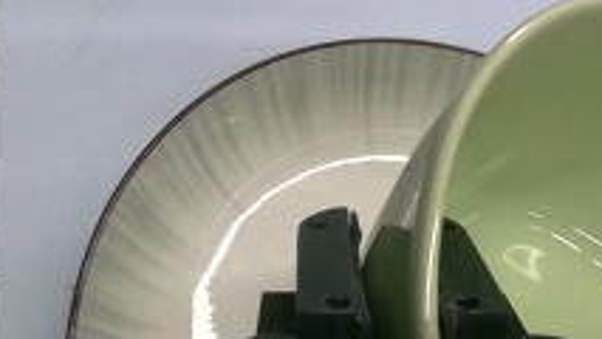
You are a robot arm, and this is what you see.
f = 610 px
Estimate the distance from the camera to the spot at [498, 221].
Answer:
14.6 centimeters
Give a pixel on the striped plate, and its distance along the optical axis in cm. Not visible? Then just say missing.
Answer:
[238, 185], 16.7 centimeters
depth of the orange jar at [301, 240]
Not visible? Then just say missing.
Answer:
missing
